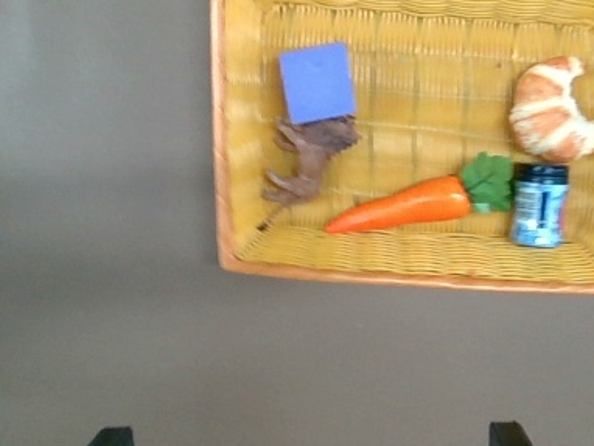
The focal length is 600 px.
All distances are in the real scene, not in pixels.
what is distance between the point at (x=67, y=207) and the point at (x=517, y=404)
approximately 51.0 cm
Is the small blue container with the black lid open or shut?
Shut
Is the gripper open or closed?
Open
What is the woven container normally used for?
Holding or carrying items
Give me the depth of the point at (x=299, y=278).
approximately 62.3 cm
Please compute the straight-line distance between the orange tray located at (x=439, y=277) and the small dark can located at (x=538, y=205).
approximately 11.5 cm
